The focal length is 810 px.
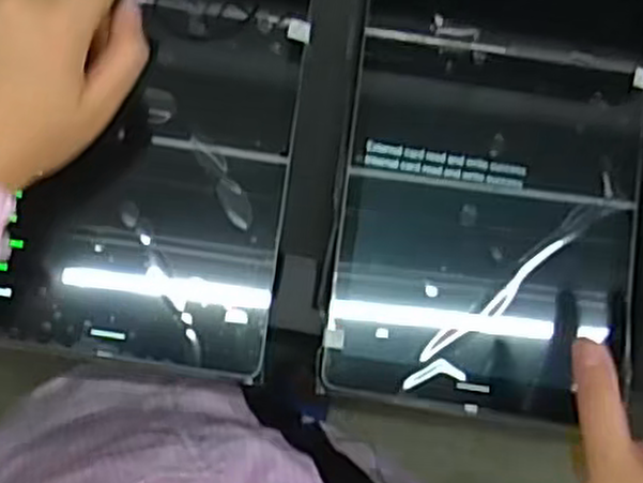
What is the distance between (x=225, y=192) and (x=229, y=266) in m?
0.04

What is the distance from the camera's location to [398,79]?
1.556 ft

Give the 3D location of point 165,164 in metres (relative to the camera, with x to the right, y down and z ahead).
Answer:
(-0.086, -0.043, 0.439)

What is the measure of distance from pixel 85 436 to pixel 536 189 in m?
0.30

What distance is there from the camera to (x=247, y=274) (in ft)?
1.45

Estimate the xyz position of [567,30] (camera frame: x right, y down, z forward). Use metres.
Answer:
(0.145, -0.126, 0.504)

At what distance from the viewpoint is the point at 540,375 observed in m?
0.54

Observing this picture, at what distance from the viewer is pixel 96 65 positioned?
0.35 metres

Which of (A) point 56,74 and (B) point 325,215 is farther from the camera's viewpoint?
(B) point 325,215

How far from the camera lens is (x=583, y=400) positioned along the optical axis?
1.337 feet

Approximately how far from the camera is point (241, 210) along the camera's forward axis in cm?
44.4

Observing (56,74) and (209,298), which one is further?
(209,298)

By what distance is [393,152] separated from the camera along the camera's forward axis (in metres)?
0.47

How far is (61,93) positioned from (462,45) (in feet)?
0.79

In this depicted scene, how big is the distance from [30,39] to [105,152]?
4.34 inches

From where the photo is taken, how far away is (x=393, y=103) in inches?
18.60

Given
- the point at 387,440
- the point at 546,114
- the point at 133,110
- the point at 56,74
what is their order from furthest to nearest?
the point at 387,440, the point at 546,114, the point at 133,110, the point at 56,74

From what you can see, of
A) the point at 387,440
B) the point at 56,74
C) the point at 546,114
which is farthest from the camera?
the point at 387,440

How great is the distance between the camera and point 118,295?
425 mm

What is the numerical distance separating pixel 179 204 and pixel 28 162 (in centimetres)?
11.1

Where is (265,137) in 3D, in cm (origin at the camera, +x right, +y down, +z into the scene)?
(-3.2, -5.9, 45.5)

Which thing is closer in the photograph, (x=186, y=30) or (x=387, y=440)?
(x=186, y=30)

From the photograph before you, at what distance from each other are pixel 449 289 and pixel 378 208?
0.197 ft
